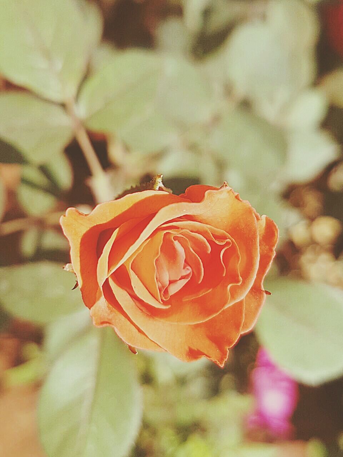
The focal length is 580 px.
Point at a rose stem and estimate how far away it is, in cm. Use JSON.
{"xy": [90, 158], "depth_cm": 28.4}
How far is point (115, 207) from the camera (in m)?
0.19
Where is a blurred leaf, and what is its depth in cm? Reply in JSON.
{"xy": [127, 100], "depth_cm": 27.0}
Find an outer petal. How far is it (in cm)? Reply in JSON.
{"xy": [187, 334], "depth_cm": 20.4}
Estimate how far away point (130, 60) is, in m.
0.27
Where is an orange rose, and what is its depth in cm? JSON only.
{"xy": [174, 267], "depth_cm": 21.0}
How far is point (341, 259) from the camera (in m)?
0.42
